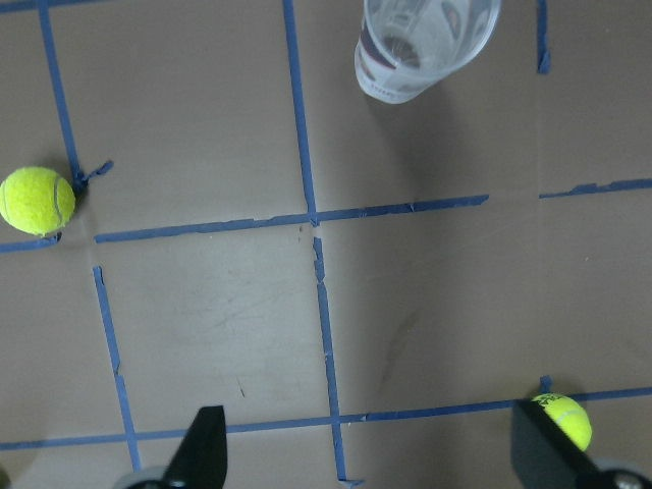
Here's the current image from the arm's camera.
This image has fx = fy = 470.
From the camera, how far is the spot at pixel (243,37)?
The spot at pixel (243,37) sits about 46.2 cm away.
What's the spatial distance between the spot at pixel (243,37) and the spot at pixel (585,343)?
It comes to 48.9 cm.
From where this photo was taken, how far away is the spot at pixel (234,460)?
Approximately 55.8 cm.
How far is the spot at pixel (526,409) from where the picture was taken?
That's 13.7 cm.
